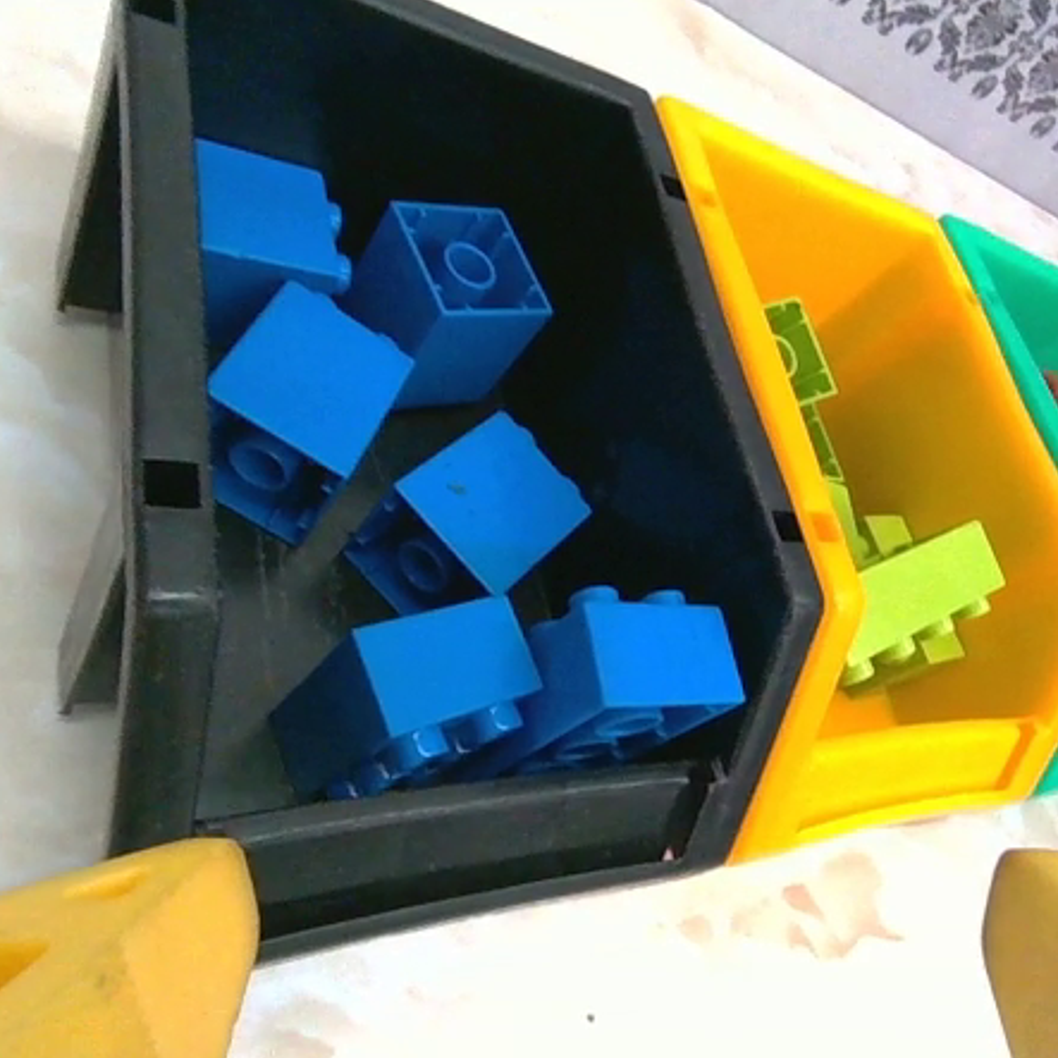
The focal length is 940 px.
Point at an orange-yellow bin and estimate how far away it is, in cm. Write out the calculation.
Pixel: (939, 445)
Edge pixels: (874, 193), (935, 813)
Apparent span = √((935 - 874)² + (813 - 193)²) = 623 px
Physical span ≈ 17.9 cm
Depth = focal length × physical span / apparent span = 940 × 17.9 / 623 = 27.0 cm
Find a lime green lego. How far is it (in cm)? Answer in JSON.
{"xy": [932, 583], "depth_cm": 23.3}
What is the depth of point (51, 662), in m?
0.17
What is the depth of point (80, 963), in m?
0.07
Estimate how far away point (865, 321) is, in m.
0.31
